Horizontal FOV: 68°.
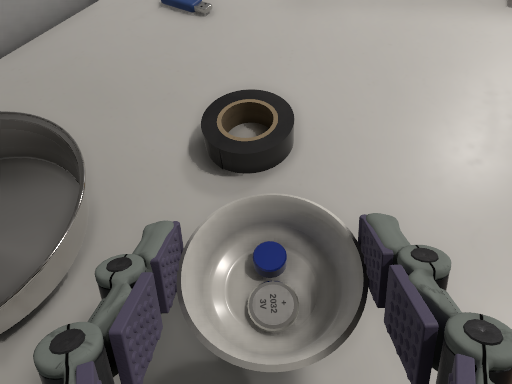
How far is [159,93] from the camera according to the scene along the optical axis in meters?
0.305

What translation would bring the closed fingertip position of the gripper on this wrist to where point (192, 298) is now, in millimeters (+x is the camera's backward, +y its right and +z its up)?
(-1, -28, -13)

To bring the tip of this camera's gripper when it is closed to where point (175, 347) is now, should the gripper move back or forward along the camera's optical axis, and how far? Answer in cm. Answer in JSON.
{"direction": "forward", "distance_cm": 4.8}

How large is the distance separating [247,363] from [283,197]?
0.066 m

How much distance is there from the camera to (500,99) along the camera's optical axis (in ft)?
0.906

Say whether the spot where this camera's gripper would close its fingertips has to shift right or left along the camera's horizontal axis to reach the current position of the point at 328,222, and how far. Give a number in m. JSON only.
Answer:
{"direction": "right", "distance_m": 0.024}

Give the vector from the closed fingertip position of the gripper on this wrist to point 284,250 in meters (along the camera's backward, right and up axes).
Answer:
(-0.019, 0.007, 0.001)

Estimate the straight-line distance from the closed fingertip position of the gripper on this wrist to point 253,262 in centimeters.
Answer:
1.9

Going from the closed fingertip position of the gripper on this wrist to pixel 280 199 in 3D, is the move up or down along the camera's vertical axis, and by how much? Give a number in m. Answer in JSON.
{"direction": "up", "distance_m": 0.022}

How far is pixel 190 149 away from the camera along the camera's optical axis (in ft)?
0.870

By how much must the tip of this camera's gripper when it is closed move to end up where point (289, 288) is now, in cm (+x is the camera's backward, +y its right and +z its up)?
(-1.3, 0.8, -1.3)

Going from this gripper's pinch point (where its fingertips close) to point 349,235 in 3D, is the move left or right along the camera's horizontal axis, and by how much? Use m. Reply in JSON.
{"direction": "right", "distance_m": 0.031}

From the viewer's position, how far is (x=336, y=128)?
26.9 cm

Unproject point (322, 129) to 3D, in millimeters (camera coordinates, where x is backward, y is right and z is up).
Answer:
(-269, 47, 44)

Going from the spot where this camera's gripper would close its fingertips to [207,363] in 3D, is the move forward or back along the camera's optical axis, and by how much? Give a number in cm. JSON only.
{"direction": "forward", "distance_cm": 4.2}

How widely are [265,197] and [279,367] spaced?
0.066 meters

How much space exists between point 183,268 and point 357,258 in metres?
0.065

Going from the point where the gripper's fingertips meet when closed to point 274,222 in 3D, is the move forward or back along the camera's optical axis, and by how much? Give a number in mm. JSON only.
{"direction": "forward", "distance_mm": 28}

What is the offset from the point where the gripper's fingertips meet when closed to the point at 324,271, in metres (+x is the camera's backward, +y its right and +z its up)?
(-0.018, 0.023, -0.007)

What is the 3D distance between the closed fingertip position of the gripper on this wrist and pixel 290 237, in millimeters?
30
